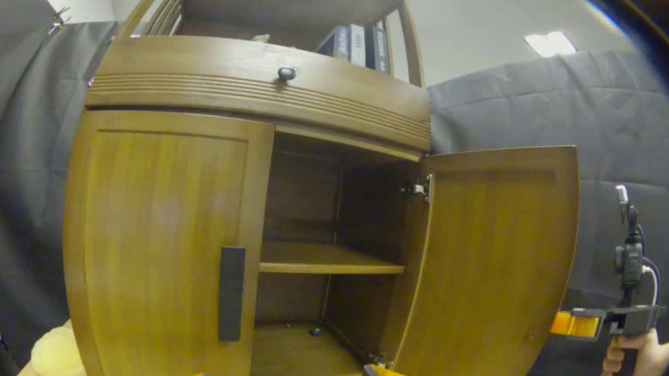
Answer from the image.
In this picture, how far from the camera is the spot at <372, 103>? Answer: Approximately 47 cm.
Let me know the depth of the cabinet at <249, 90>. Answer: Approximately 39 cm.
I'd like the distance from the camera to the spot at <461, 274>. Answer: Approximately 38 cm.
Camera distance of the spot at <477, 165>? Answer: Approximately 39 cm.
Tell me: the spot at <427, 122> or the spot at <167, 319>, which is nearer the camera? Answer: The spot at <167, 319>.
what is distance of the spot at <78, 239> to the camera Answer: Approximately 25 cm.
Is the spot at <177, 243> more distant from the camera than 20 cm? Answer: Yes.
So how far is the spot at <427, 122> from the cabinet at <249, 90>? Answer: Approximately 32 cm.
